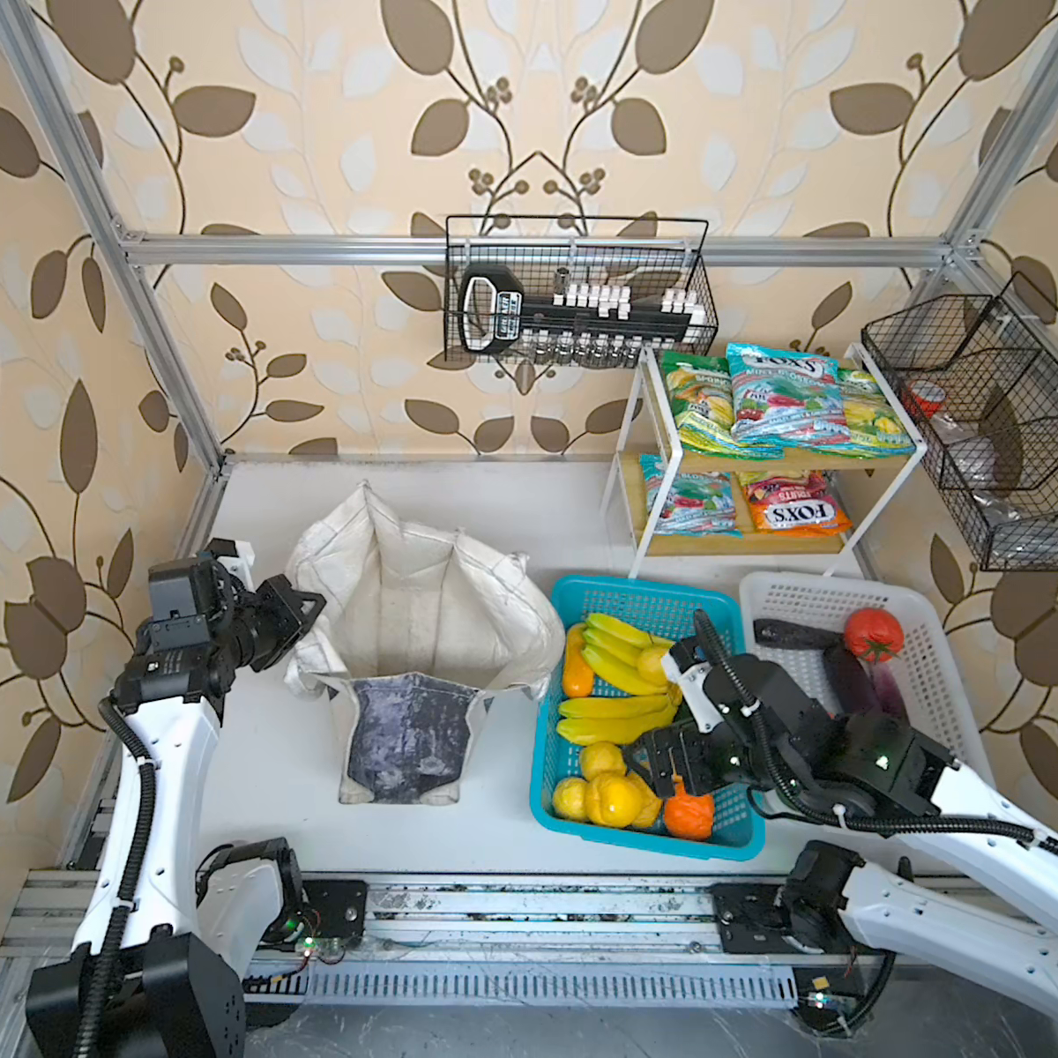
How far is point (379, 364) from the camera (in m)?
1.107
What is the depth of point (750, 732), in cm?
55.1
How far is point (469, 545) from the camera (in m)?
0.795
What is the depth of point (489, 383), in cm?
113.8
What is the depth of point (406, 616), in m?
0.999
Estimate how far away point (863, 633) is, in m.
0.901
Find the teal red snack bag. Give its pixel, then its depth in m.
(781, 398), 0.758 m
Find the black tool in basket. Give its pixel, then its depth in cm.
(494, 310), 85.1 cm
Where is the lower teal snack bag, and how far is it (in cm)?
(698, 504), 90.6 cm
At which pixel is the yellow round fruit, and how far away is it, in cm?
(569, 800), 79.5 cm
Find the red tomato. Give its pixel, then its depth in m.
(874, 635), 0.893 m
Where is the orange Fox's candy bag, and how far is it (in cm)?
(796, 505), 91.6 cm
